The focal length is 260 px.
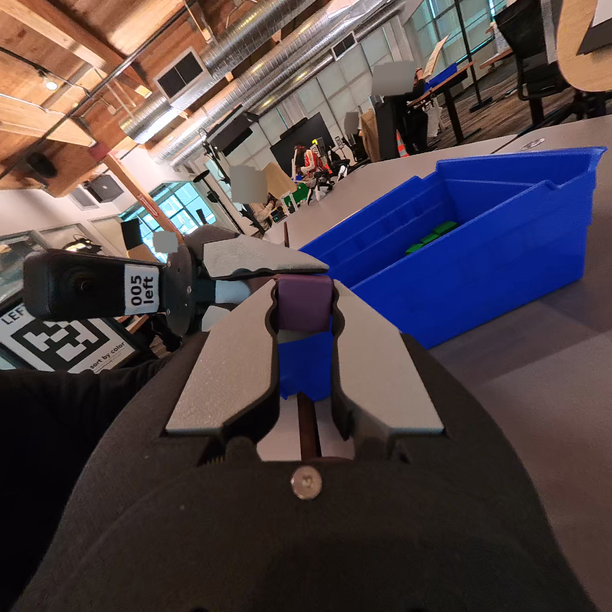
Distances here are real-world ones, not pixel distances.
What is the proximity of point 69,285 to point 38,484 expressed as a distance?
316 millimetres

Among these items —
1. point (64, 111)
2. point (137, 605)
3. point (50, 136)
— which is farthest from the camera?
point (64, 111)

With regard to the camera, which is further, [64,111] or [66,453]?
[64,111]

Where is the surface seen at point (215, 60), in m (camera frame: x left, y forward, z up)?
(1.224, 3.490, 3.343)

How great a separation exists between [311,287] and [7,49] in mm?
4747

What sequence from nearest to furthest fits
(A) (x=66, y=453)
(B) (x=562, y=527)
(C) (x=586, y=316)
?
(B) (x=562, y=527) < (C) (x=586, y=316) < (A) (x=66, y=453)

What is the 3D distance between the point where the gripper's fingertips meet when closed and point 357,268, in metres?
0.258

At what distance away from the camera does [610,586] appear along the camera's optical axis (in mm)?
105

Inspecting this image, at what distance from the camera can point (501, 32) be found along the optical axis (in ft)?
6.407

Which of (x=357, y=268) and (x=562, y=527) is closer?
(x=562, y=527)

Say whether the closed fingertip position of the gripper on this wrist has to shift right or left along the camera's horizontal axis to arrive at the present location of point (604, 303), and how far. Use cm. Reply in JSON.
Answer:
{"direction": "right", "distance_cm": 22.2}

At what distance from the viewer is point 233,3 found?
369.0 centimetres

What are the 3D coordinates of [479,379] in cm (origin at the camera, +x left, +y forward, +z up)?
(-13.4, 19.8, -5.7)

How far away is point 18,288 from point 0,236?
29.01 inches

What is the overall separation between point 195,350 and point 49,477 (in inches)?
16.01

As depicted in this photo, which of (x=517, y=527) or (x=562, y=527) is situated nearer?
(x=517, y=527)

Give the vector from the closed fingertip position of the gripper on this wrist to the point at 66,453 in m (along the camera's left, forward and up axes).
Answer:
(0.310, 0.180, -0.206)

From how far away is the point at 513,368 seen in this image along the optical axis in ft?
0.626

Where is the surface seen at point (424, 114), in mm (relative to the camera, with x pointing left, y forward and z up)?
(-1732, 3766, 2803)

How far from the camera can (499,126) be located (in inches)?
127.93

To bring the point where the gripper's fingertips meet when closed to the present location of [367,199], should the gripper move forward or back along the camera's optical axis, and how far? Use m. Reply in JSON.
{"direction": "forward", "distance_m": 0.699}

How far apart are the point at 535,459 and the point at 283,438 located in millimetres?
197

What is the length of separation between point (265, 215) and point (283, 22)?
2.698m

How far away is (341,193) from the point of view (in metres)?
1.239

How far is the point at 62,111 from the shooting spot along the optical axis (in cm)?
371.5

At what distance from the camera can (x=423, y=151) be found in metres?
4.149

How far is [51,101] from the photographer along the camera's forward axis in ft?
11.301
